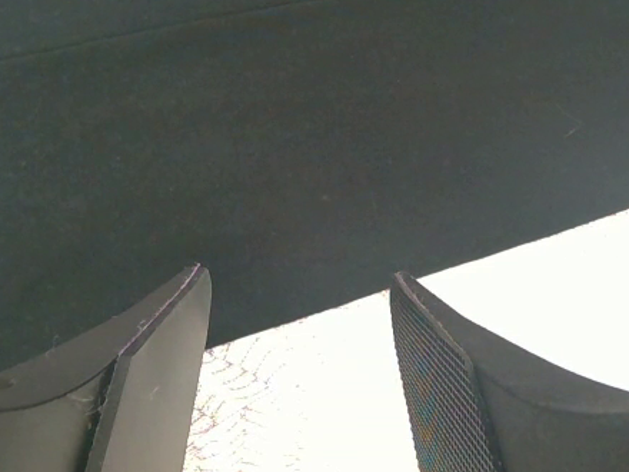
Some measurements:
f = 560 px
the spot at pixel (473, 434) depth: 8.2 centimetres
depth at the spot at pixel (40, 312): 20.9 centimetres
distance between the spot at pixel (473, 434) and the spot at pixel (309, 65): 19.7 centimetres
the spot at pixel (60, 212) camera distance: 21.5 centimetres
